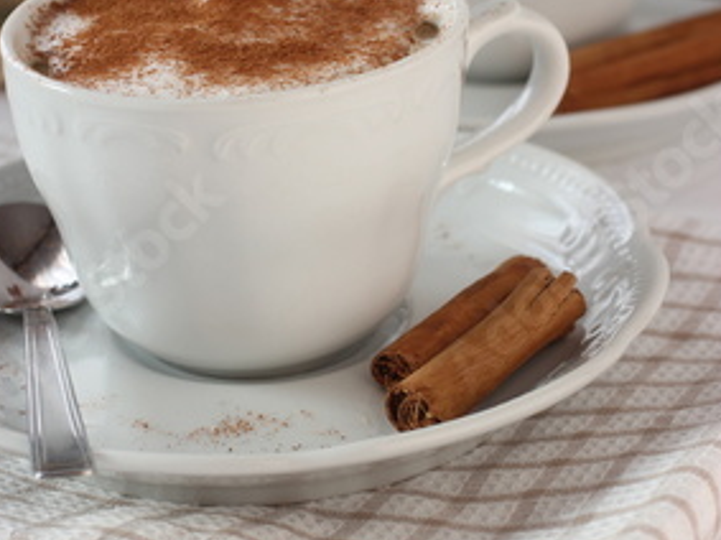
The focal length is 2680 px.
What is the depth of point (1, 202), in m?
0.625
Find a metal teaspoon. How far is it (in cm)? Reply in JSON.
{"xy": [34, 294], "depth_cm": 59.3}
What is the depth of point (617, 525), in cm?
50.8
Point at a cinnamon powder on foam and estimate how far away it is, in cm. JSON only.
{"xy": [230, 26], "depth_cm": 55.7}
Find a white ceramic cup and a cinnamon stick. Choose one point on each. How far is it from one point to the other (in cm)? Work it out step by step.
White ceramic cup: at (266, 179), depth: about 53.4 cm
Cinnamon stick: at (487, 352), depth: about 54.8 cm
Gap in the image plane: about 5.7 cm
Depth gap = 54.8 - 53.4 = 1.4 cm
Total distance = sqrt(gap in the image plane^2 + depth gap^2) = sqrt(5.7^2 + 1.4^2) = 5.9 cm
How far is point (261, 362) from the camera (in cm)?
56.1
